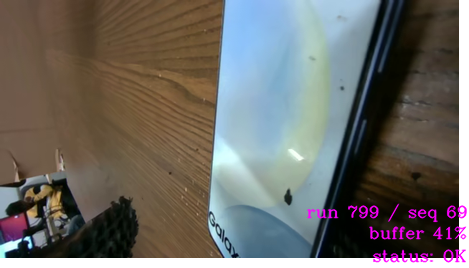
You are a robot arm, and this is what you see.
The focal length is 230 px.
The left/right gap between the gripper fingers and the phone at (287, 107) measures 22 mm right.
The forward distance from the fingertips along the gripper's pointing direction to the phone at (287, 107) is 8 mm.
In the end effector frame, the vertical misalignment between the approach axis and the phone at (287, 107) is 43 mm up.
